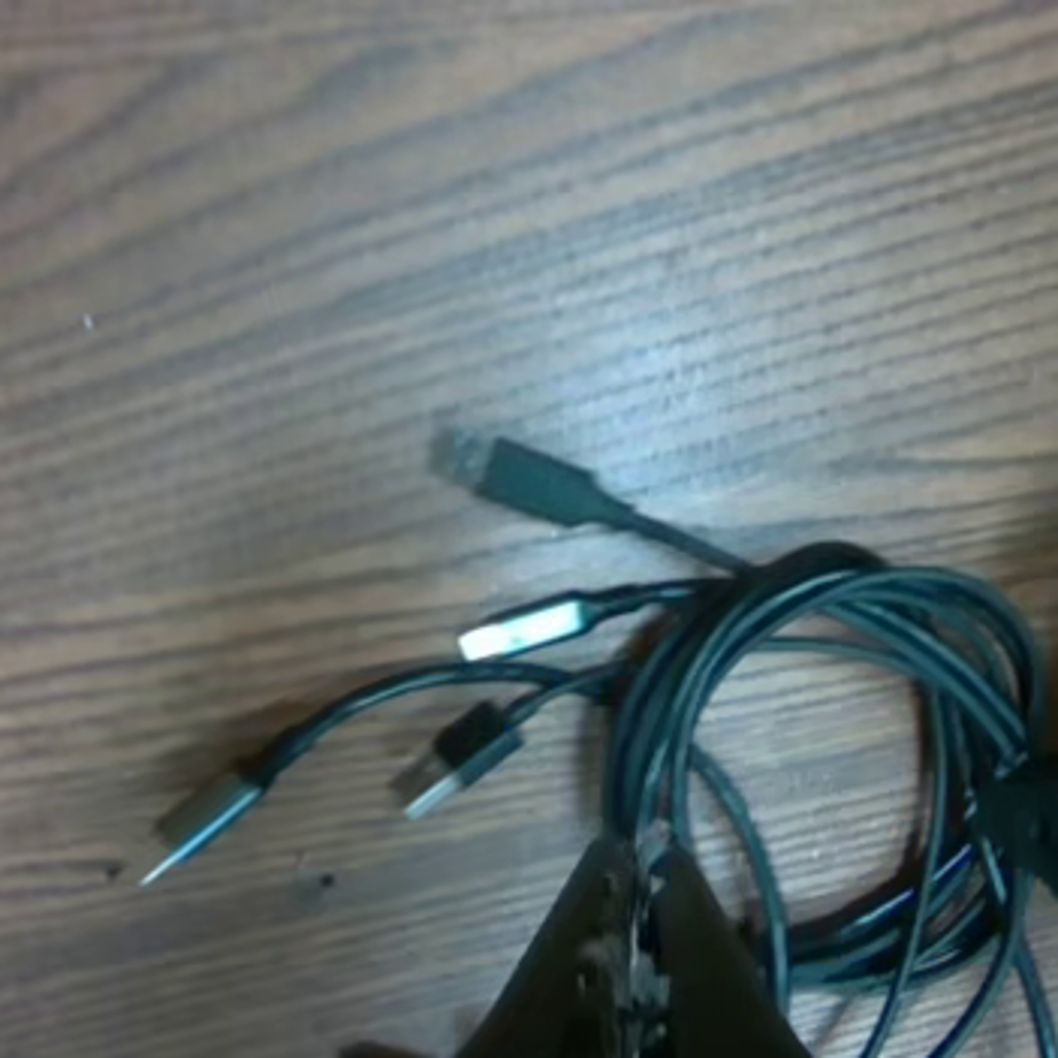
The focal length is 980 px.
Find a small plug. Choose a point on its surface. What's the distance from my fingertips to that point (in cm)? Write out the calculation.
Where the fingertips would meet: at (640, 892), depth: about 9.5 cm
Small plug: at (477, 739), depth: about 23.1 cm
Forward = object depth - fingertip depth = 23.1 - 9.5 = 13.6 cm
Right of the fingertips: about -4.0 cm
Down from the fingertips: about 1.2 cm
Total distance = sqrt(forward^2 + right^2 + down^2) = sqrt(13.6^2 + (-4.0)^2 + 1.2^2) = 14.2 cm
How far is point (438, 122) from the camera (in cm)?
23.4
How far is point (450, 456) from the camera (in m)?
0.234
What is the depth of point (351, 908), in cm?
23.0
